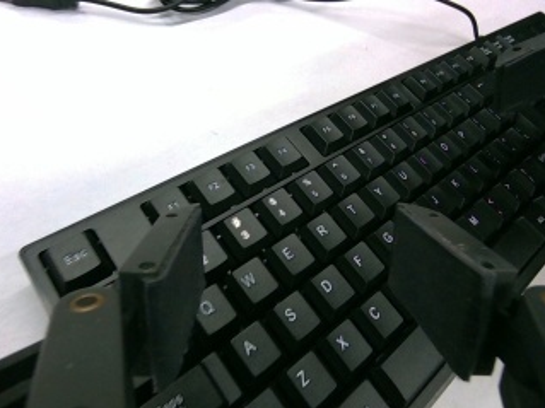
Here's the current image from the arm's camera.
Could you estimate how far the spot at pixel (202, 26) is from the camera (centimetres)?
24.2
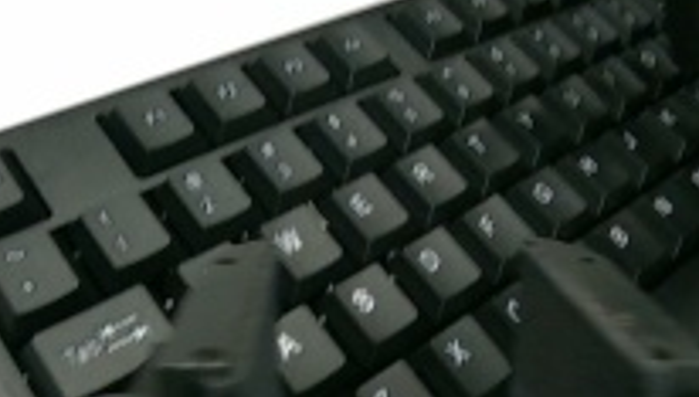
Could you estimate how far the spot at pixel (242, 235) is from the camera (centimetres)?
15.2
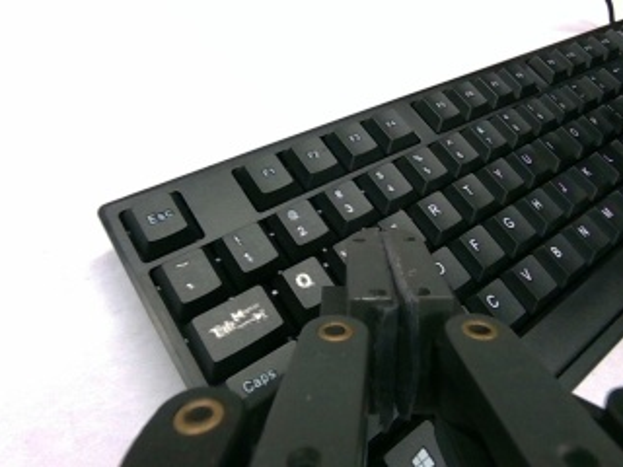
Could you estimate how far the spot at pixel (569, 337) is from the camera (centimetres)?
13.6
